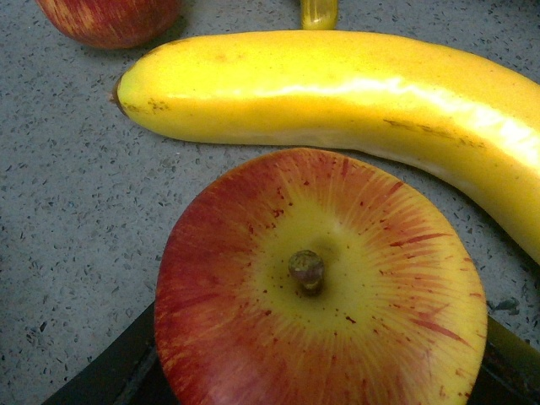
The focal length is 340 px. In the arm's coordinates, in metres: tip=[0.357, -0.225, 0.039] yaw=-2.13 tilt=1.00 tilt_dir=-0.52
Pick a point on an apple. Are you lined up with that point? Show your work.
Apple: pixel (321, 287)
Spot straight below the gripper: (299, 278)
Error right in the image ≈ 0.003 m
Error up in the image ≈ -0.011 m
Image right, in the arm's axes = (cos(yaw), sin(yaw)) = (cos(-2.13), sin(-2.13)) = (-0.531, -0.848)
Image up, in the arm's axes = (-sin(yaw), cos(yaw)) = (0.848, -0.531)
Move = error right * image right + error up * image up = 0.003 * (-0.531, -0.848) + (-0.011) * (0.848, -0.531) = (-0.011, 0.003) m
Target = tip + move = (0.357, -0.225) + (-0.011, 0.003) = (0.346, -0.222) m
Distance to move = sqrt((-0.011)^2 + 0.003^2) = 0.011 m
Lined up (within 0.02 m)? 0.011 < 0.02, so yes
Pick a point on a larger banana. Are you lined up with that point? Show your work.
Larger banana: pixel (338, 93)
Spot straight below the gripper: (299, 278)
Error right in the image ≈ 0.014 m
Error up in the image ≈ 0.057 m
Image right, in the arm's axes = (cos(yaw), sin(yaw)) = (cos(-2.13), sin(-2.13)) = (-0.531, -0.848)
Image up, in the arm's axes = (-sin(yaw), cos(yaw)) = (0.848, -0.531)
Move = error right * image right + error up * image up = 0.014 * (-0.531, -0.848) + 0.057 * (0.848, -0.531) = (0.041, -0.042) m
Target = tip + move = (0.357, -0.225) + (0.041, -0.042) = (0.398, -0.267) m
Distance to move = sqrt(0.041^2 + (-0.042)^2) = 0.059 m
Lined up (within 0.02 m)? 0.059 >= 0.02, so no
